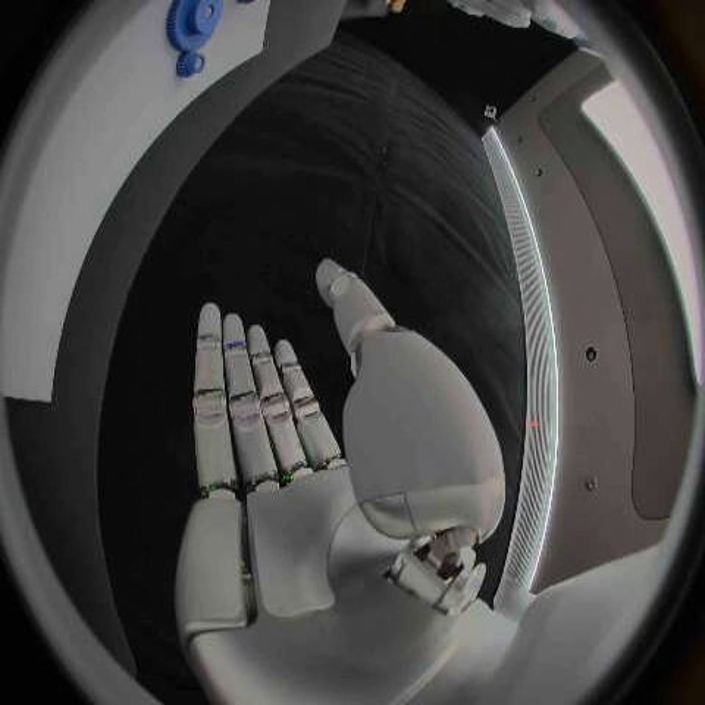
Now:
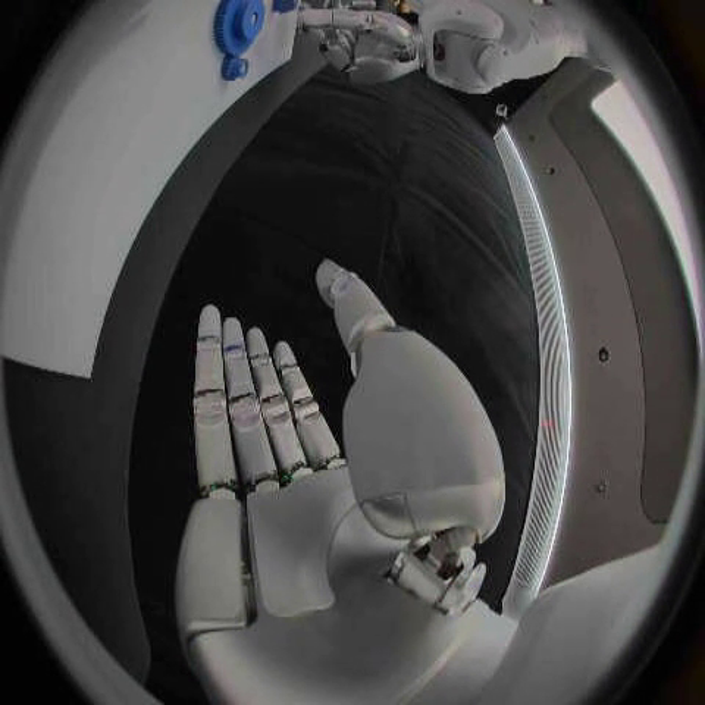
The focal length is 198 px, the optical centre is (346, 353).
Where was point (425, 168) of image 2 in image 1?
[411, 168]
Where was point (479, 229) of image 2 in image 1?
[466, 230]
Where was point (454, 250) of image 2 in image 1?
[441, 251]
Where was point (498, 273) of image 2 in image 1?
[486, 275]
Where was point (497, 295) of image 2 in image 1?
[484, 297]
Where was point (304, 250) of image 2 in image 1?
[284, 253]
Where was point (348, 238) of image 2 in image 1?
[330, 240]
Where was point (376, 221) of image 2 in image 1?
[360, 221]
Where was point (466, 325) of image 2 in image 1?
[452, 328]
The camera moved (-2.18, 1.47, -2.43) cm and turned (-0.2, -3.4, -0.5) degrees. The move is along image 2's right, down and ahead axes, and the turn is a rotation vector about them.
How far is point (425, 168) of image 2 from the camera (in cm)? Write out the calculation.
In image 1: (411, 168)
Lens distortion: too large to triangulate
Estimated depth ~ 91.1 cm
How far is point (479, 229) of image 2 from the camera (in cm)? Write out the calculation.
In image 1: (466, 230)
Lens distortion: too large to triangulate
Estimated depth ~ 96.8 cm
